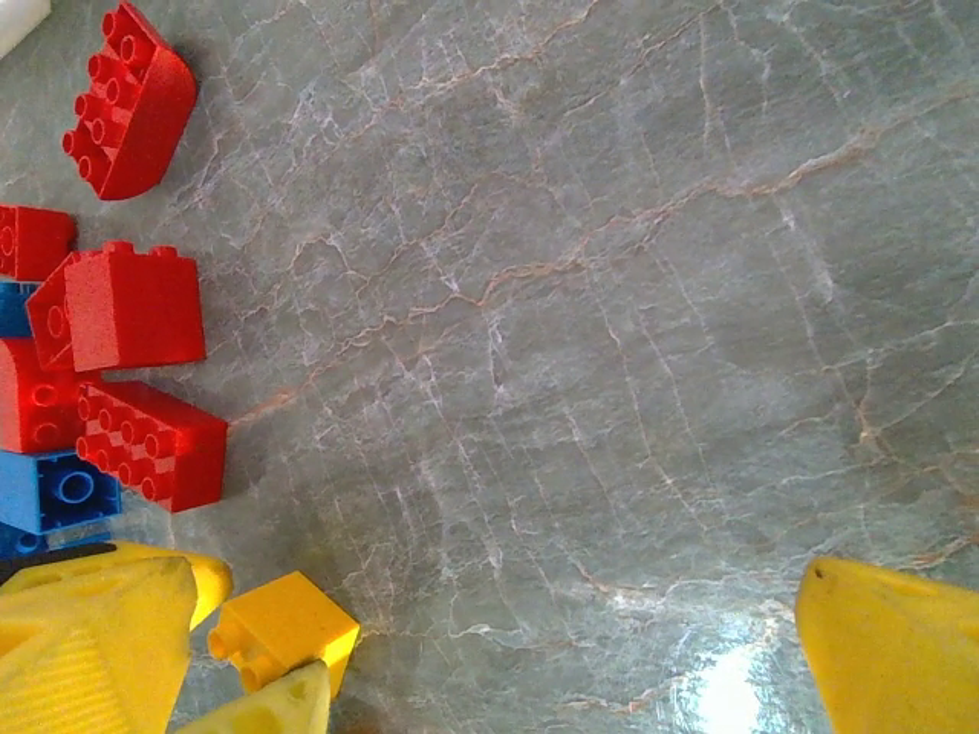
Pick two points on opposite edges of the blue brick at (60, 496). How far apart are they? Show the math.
Actual size ≈ 3.2 cm
Edges: (60, 451), (60, 528)
Size in pixels = 528 - 451 = 77 px
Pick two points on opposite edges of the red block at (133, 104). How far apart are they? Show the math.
Actual size ≈ 6.3 cm
Edges: (102, 197), (158, 34)
Size in pixels = sqrt((158 - 102)^2 + (197 - 34)^2) = 172 px
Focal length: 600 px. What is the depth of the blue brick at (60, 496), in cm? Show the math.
Distance = focal length * actual size / size in pixels = 600 * 3.2 / 77 = 24.9 cm
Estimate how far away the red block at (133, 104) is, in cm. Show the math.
Distance = focal length * actual size / size in pixels = 600 * 6.3 / 172 = 22.0 cm
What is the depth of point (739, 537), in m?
0.128
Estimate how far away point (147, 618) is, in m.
0.081
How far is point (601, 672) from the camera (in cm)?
14.6
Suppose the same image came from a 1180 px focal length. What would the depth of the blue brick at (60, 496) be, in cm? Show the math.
Distance = focal length * actual size / size in pixels = 1180 * 3.2 / 77 = 49.0 cm
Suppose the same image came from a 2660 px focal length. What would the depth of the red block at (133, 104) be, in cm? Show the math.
Distance = focal length * actual size / size in pixels = 2660 * 6.3 / 172 = 97.4 cm
